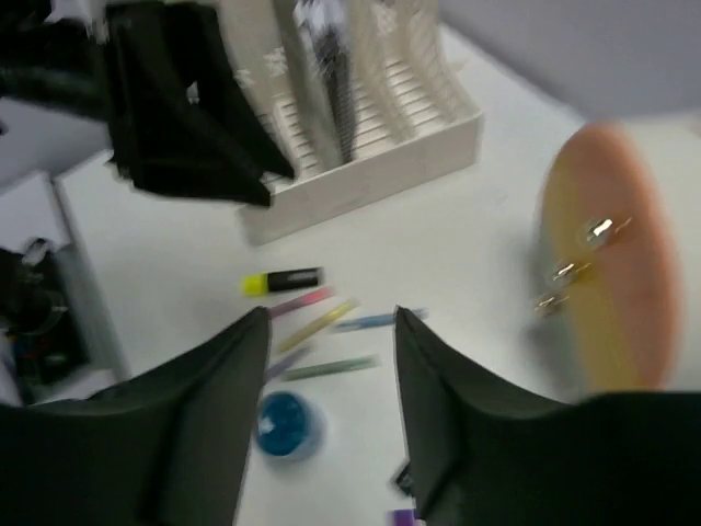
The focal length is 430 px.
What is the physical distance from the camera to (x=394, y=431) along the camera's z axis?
0.465 m

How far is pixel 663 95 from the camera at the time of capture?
0.492 m

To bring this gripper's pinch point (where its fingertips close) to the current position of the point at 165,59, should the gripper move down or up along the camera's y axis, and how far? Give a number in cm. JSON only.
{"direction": "up", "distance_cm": 12.8}

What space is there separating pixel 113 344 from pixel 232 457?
0.565 metres

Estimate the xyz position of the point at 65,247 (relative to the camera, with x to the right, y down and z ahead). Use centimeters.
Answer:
(-44.8, -3.5, 66.6)

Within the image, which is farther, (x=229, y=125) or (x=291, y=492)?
(x=291, y=492)

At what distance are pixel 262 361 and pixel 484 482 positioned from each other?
0.089 metres

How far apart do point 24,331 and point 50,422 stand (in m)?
0.661

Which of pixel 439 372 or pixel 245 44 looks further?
pixel 245 44

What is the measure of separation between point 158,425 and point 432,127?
25.10 inches

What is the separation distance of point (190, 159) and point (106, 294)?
0.459 metres

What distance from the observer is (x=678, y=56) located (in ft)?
1.488

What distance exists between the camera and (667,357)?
0.256m

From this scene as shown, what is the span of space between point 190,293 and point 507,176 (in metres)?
0.463

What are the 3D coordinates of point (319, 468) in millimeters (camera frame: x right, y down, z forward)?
(-34, 216, 463)

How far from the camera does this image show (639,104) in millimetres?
525

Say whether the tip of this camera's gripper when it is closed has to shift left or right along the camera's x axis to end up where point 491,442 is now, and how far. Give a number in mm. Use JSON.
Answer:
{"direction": "right", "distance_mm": 23}

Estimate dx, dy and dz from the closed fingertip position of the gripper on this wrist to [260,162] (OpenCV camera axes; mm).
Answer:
(-57, -91, 150)

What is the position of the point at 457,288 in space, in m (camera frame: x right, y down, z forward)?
(0.130, 0.023, 0.522)

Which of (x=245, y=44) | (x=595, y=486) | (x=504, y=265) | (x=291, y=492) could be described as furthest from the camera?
(x=245, y=44)

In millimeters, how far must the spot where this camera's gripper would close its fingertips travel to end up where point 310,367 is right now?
373

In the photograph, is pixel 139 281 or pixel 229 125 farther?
pixel 139 281

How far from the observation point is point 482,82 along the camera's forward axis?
0.664 meters

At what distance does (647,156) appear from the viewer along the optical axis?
27.4 cm

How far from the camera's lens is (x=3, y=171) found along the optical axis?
0.730m

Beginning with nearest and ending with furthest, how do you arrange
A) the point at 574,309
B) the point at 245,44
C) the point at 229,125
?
the point at 229,125, the point at 574,309, the point at 245,44

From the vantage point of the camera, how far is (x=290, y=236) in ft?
1.977
